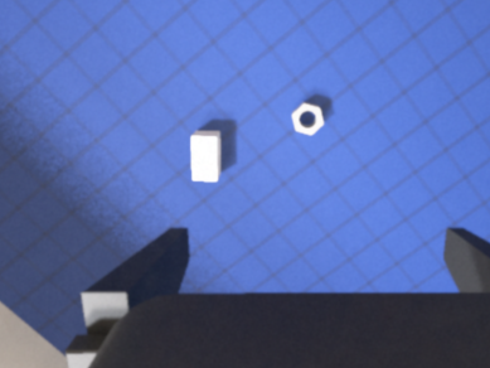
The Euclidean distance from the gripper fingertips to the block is 23cm.
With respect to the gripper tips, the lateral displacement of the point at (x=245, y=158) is 5cm left.
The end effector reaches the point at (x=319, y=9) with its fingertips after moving 1cm right, 10cm up and 24cm forward.
